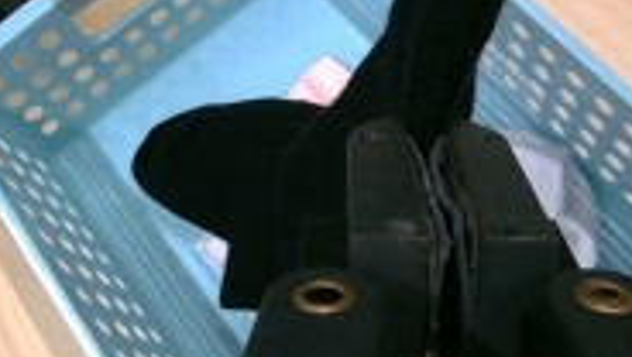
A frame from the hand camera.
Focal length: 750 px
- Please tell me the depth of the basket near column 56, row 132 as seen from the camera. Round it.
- 0.38 m
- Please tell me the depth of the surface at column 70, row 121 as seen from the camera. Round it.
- 0.38 m
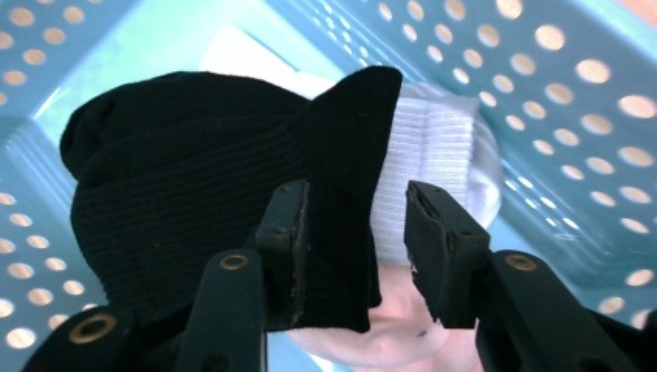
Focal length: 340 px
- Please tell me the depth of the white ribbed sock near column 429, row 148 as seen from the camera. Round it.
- 0.14 m
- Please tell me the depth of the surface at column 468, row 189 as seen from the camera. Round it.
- 0.15 m
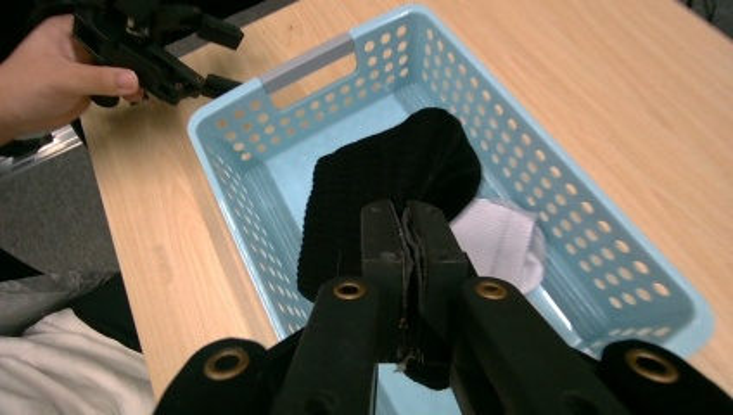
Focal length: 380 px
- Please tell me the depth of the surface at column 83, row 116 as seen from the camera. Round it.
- 0.40 m
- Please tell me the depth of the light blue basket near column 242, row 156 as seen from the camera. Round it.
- 0.33 m
